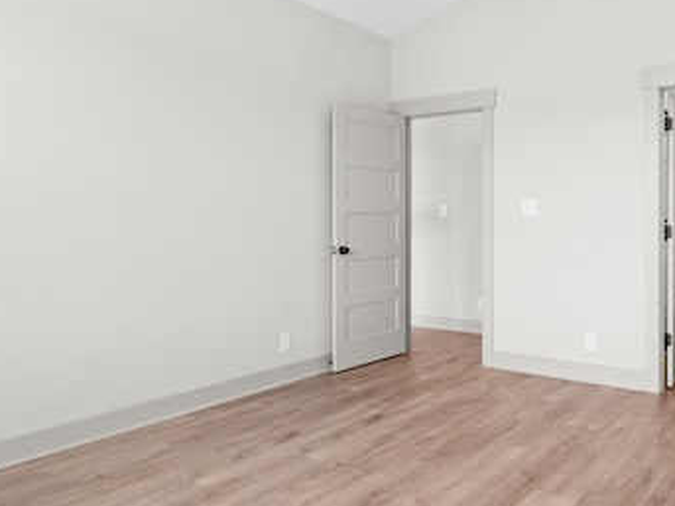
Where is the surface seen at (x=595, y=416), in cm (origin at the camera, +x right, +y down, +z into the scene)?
(157, 100, 349)

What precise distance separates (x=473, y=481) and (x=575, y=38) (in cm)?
321

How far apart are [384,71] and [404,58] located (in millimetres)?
212

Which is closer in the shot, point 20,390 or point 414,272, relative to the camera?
point 20,390

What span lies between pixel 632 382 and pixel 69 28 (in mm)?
4076

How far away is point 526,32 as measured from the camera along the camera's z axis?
14.6 ft

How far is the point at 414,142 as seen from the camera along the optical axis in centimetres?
675

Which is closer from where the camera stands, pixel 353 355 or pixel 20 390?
pixel 20 390

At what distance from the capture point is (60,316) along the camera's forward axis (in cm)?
350

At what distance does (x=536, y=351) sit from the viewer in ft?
14.7

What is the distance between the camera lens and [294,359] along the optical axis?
4.68 metres

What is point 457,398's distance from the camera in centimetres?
401

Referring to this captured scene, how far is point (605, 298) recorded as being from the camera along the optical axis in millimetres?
4100

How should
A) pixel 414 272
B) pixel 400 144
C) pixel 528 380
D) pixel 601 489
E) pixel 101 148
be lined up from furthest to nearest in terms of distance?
pixel 414 272
pixel 400 144
pixel 528 380
pixel 101 148
pixel 601 489

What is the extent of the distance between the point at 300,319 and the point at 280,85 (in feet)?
5.72

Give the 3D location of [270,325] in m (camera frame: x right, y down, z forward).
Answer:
(-0.45, 0.52, 4.53)

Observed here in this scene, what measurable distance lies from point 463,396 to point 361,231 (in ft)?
5.33

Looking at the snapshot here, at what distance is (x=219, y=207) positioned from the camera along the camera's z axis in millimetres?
4200

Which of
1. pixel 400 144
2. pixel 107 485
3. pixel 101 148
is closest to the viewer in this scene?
pixel 107 485

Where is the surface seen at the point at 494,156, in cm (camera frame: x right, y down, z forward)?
(127, -78, 468)

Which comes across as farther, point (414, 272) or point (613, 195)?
point (414, 272)

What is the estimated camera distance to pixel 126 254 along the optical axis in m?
3.77

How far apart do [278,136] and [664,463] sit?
3.26 m
